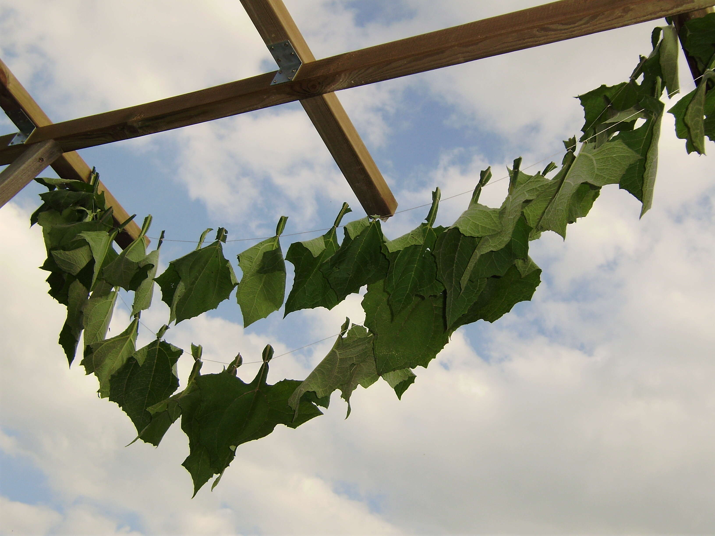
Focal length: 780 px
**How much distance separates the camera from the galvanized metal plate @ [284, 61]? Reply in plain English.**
The range from the camera to the galvanized metal plate @ [284, 61] is 160 cm.

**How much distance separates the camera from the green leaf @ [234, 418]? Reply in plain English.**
The range from the camera to the green leaf @ [234, 418] is 148 cm.

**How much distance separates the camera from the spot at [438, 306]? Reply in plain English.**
The range from the camera to the spot at [438, 306] is 132 cm.

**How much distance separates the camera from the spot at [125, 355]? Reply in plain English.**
The range from the camera to the spot at [125, 355] is 167 cm.

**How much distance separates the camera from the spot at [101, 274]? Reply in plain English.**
The range from the camera to the spot at [101, 274] is 175 cm.

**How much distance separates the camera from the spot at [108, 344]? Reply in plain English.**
The range from the camera to the spot at [108, 344] is 167 cm.

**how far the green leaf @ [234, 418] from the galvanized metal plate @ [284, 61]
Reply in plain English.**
In the real scene, the green leaf @ [234, 418] and the galvanized metal plate @ [284, 61] are separated by 72 cm, point to point.

